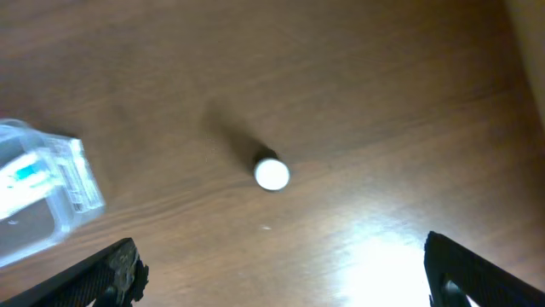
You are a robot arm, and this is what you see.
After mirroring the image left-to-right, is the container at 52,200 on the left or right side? right
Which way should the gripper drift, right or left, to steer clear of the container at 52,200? right
